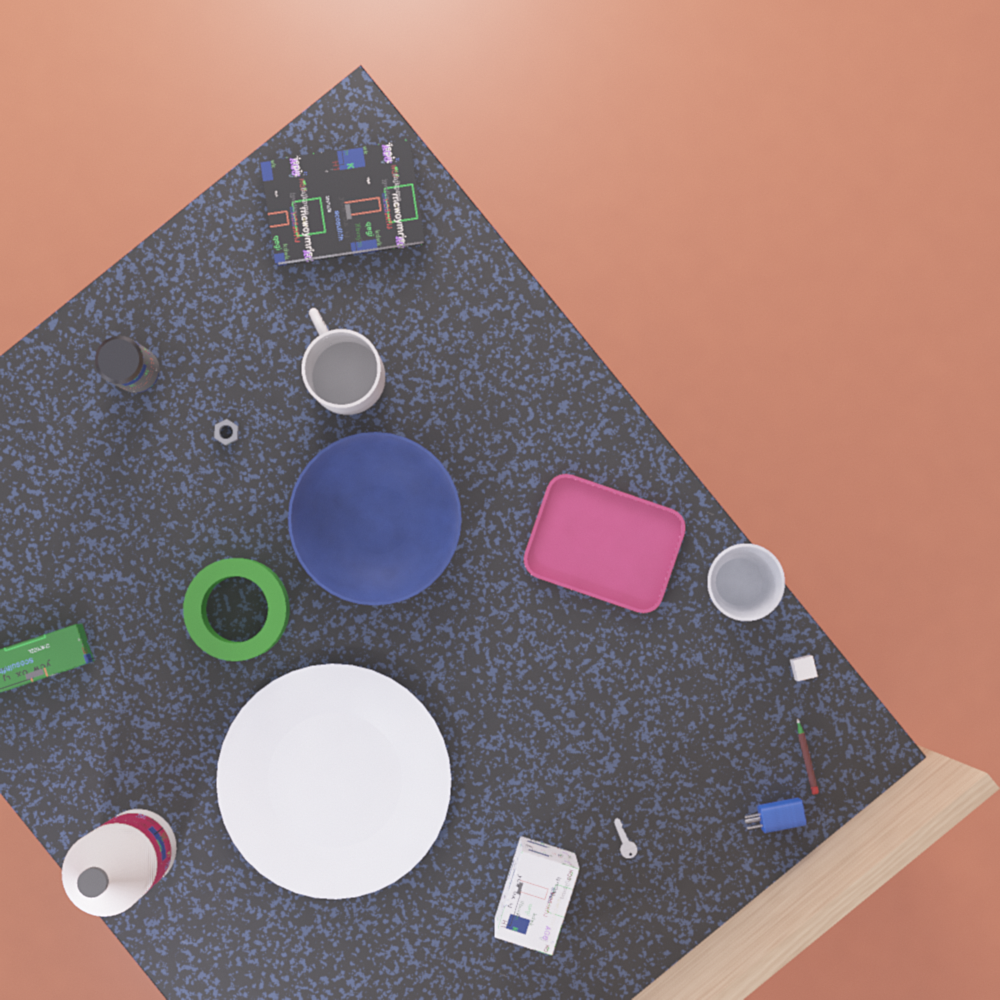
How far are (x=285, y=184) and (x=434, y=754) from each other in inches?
26.42

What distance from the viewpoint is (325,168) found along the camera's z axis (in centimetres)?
271.5

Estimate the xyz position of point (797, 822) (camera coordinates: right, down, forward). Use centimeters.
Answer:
(33.5, 36.3, 268.1)

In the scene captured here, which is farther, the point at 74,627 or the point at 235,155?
the point at 235,155

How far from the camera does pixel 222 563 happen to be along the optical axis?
267.9 cm

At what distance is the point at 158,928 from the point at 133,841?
10.17 inches

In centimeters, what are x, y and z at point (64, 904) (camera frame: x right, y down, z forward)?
(-61.0, 56.7, 333.5)

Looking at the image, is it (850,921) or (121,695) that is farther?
(850,921)

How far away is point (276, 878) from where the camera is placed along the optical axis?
106.19 inches

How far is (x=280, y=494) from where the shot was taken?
272.9cm

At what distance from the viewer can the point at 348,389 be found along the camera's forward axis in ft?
8.954

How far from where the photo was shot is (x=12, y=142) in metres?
3.368

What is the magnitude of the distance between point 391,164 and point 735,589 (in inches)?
24.59

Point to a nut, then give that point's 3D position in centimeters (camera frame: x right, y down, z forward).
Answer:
(232, 437), at (-30.5, -7.1, 271.8)

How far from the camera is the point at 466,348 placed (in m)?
2.735

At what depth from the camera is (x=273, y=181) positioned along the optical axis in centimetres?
271.4

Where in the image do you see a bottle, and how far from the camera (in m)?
(118, 862), 2.450 m

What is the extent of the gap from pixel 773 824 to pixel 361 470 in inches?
24.22
